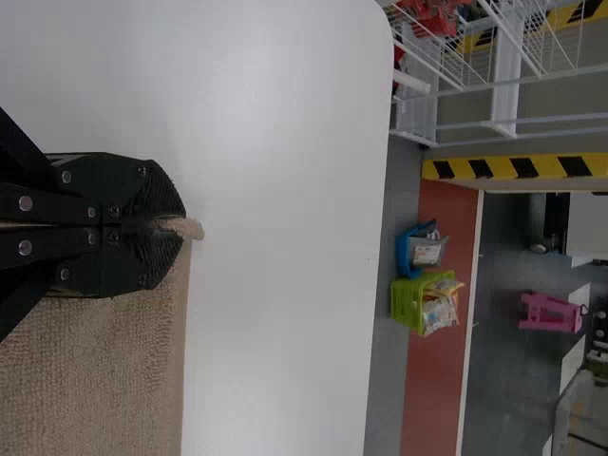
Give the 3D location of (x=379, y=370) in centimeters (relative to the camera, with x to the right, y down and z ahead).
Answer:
(38.1, 73.5, 186.2)

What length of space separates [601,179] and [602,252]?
2.125 m

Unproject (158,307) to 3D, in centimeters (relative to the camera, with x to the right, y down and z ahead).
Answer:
(-7.7, 4.4, 19.7)

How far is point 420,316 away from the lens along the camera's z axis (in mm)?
1733

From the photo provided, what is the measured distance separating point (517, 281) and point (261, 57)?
12.587ft

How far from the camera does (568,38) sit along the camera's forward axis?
5.076ft

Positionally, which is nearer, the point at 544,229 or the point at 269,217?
the point at 269,217

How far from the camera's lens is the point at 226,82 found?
220 millimetres

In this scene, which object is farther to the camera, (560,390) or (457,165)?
(560,390)

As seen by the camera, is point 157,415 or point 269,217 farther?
point 269,217

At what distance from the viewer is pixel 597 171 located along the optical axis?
148.2 centimetres

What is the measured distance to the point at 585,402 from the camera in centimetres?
624.7

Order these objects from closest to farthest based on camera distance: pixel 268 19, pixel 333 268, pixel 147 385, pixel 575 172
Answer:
pixel 147 385
pixel 268 19
pixel 333 268
pixel 575 172

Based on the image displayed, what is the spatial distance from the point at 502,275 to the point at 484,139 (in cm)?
180.1

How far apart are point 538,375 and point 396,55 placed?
4.443 meters

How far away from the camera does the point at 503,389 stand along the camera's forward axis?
3379 mm

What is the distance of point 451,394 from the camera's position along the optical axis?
2551 mm

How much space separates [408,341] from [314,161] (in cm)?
198.6

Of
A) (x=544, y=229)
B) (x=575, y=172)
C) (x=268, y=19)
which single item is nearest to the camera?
(x=268, y=19)

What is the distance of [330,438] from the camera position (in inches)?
12.30

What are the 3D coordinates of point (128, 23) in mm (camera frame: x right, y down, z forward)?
(-85, -99, 181)

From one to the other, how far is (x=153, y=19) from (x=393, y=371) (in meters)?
2.058

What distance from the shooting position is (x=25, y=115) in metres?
0.156
